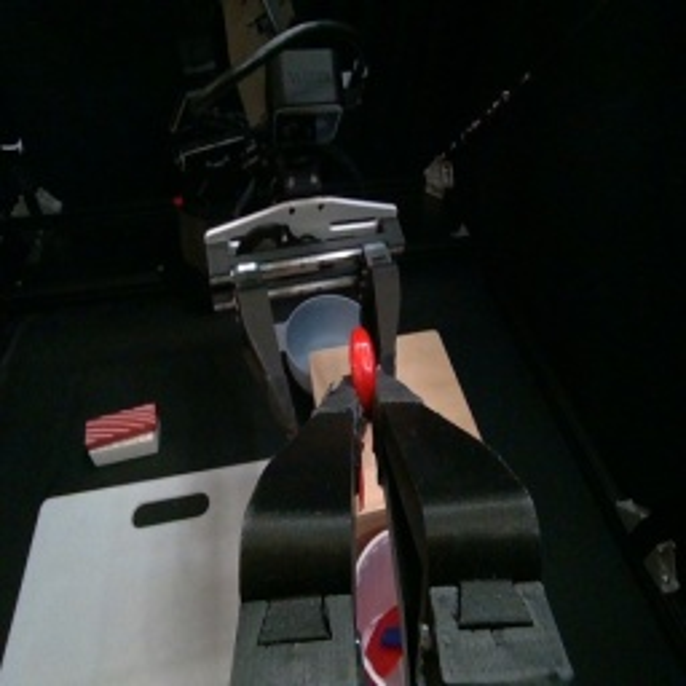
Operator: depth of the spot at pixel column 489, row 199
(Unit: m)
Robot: About 0.717 meters
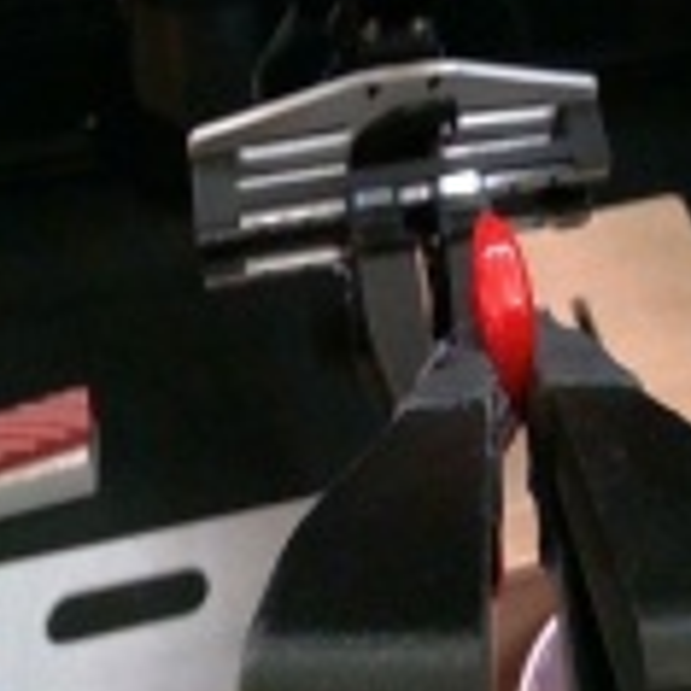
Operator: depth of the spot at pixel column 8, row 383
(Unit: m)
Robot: About 0.608 meters
